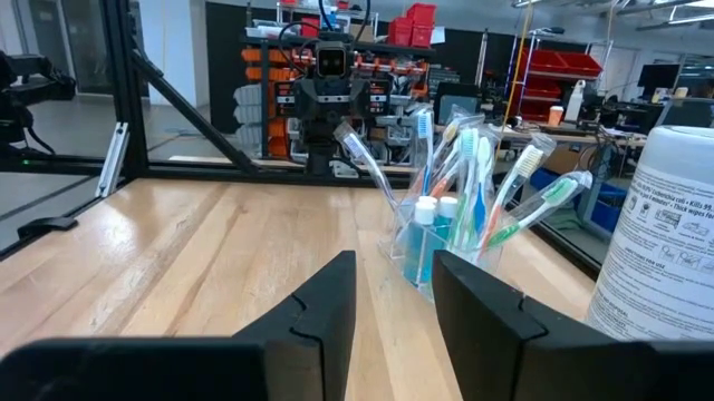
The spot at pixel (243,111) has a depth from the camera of 109.5 inches.
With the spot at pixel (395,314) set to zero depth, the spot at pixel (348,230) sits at 6.2 inches.
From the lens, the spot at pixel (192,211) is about 20.8 inches away.
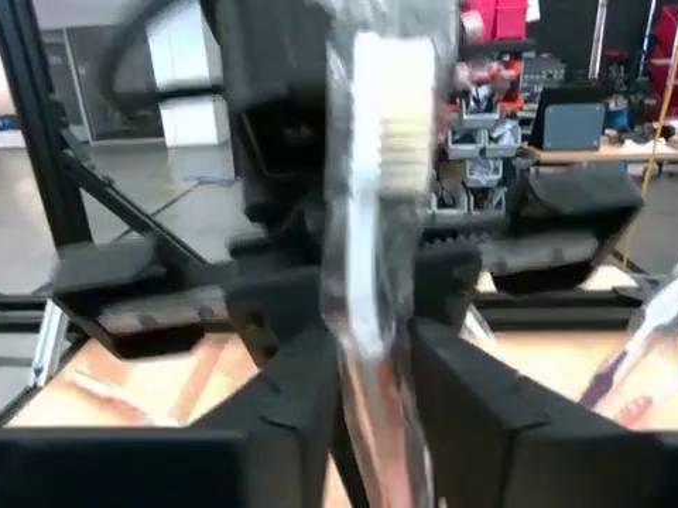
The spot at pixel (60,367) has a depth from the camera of 20.6 inches.
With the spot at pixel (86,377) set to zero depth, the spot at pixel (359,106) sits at -15.7 inches.
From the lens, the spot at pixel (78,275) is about 5.4 inches away.
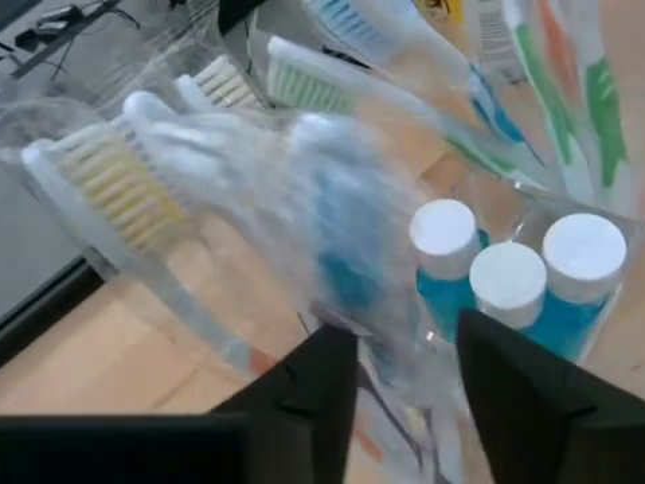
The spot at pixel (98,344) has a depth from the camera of 12.1 inches.
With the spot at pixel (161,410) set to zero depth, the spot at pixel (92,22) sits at 81.5 inches.
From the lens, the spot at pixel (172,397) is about 10.4 inches away.
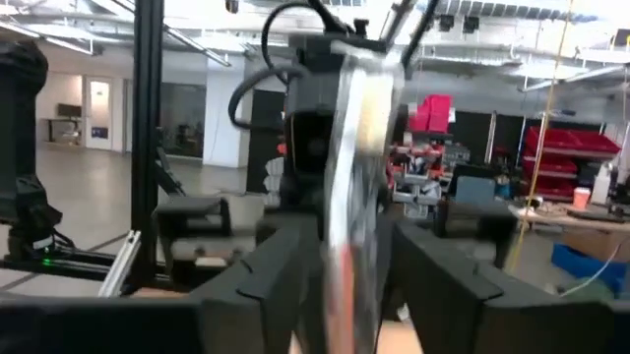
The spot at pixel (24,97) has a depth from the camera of 22.2 inches.
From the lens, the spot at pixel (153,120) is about 21.4 inches away.
